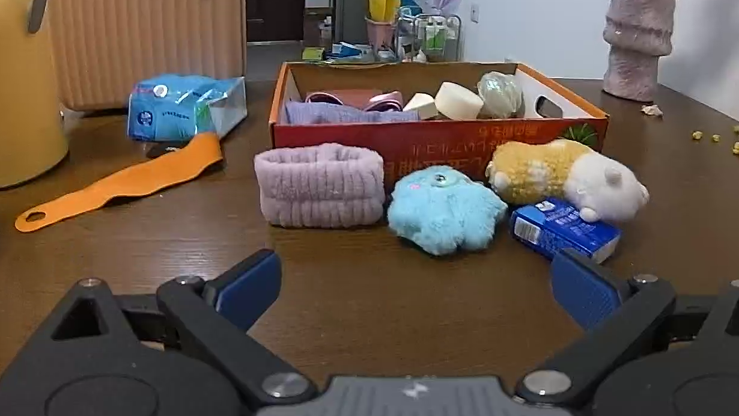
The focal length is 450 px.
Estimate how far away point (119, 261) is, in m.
0.28
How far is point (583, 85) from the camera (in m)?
0.84
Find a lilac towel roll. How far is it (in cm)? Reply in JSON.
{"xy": [321, 187], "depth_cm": 32.9}
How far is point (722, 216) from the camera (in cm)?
38.9
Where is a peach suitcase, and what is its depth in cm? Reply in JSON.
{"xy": [150, 19], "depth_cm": 50.9}
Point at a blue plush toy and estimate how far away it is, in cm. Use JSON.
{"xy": [444, 211], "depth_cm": 32.6}
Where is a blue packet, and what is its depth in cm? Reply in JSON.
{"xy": [180, 115], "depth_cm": 46.2}
